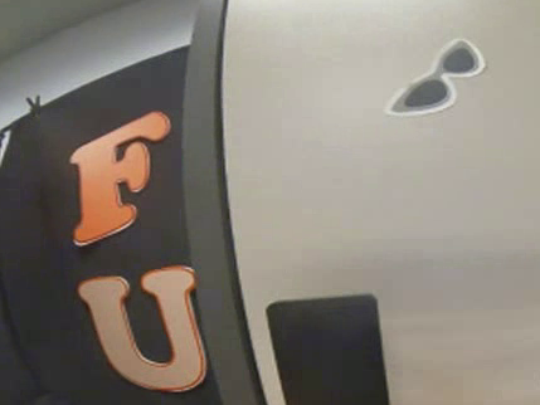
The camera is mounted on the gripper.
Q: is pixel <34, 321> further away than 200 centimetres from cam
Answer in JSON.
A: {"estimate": false}
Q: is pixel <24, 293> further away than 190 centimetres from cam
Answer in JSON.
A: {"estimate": false}
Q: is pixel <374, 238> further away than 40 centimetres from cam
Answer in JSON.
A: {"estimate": false}
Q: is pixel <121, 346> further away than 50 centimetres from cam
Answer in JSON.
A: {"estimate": true}
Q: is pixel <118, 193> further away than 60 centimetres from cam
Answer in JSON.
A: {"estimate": true}
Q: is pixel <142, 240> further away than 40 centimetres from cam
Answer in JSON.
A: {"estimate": true}
